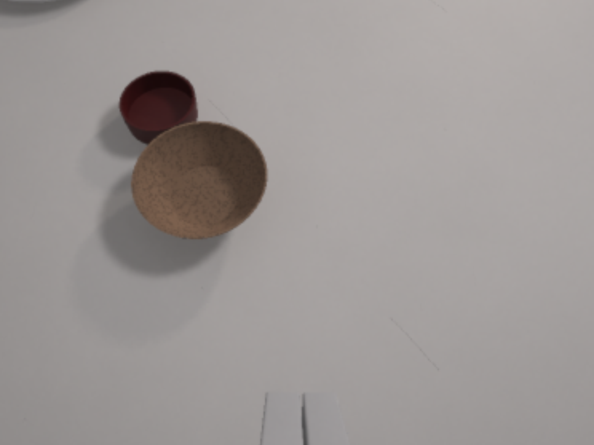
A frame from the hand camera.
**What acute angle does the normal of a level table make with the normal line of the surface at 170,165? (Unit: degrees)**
approx. 47 deg

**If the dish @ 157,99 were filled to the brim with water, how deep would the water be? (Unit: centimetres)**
approx. 1.5 centimetres

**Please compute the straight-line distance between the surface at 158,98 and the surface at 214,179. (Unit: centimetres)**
approx. 7.9 centimetres

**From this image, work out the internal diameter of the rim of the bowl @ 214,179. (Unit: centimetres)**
approx. 7.9 centimetres

